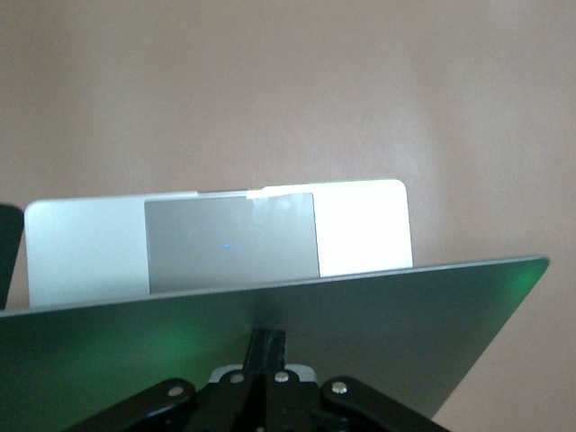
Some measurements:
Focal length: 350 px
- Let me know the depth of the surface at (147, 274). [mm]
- 269 mm
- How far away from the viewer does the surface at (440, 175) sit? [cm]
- 32.4 cm
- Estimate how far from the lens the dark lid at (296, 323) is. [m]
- 0.166 m
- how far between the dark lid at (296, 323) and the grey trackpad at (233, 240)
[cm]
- 13.0 cm
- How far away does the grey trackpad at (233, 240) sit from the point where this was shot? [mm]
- 282 mm
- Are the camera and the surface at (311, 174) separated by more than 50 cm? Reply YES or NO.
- NO
